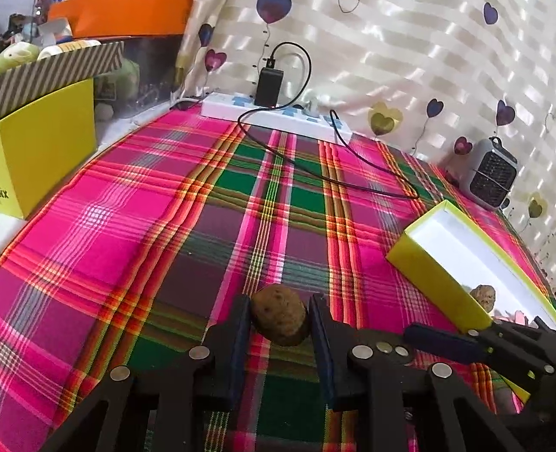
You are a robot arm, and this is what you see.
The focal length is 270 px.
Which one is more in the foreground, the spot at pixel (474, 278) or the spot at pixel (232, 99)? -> spot at pixel (474, 278)
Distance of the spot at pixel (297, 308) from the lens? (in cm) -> 10.7
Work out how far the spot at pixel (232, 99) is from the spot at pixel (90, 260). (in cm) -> 36.5
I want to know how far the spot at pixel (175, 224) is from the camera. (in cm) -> 20.2
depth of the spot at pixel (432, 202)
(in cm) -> 36.4
